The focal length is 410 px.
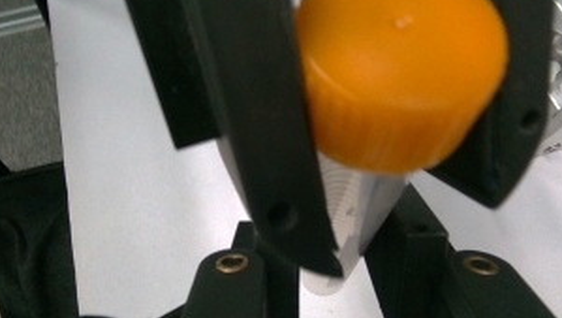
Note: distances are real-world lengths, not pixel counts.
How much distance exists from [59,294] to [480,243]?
29.8 cm

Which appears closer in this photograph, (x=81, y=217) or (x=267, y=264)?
(x=267, y=264)

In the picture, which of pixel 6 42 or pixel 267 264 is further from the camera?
pixel 6 42

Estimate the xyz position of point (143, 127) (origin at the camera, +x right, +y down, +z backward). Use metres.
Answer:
(-0.079, -0.018, -0.239)

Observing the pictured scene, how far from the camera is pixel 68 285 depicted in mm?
316

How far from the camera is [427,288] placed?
75 mm

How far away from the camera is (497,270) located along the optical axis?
6.8 centimetres

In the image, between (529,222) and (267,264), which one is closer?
(267,264)

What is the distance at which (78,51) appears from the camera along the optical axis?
0.26 m

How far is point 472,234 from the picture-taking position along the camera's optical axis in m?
0.20

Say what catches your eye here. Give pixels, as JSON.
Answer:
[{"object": "cap", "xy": [401, 55]}]

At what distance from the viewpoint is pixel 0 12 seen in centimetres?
116.9

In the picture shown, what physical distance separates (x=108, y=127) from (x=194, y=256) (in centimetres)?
9.5

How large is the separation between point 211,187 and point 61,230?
7.23 inches

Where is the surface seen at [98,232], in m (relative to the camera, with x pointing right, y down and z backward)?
(-0.095, 0.038, -0.215)

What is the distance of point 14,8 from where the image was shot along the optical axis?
1.17 meters

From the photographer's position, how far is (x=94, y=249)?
212 mm

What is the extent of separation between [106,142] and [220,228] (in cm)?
8.6
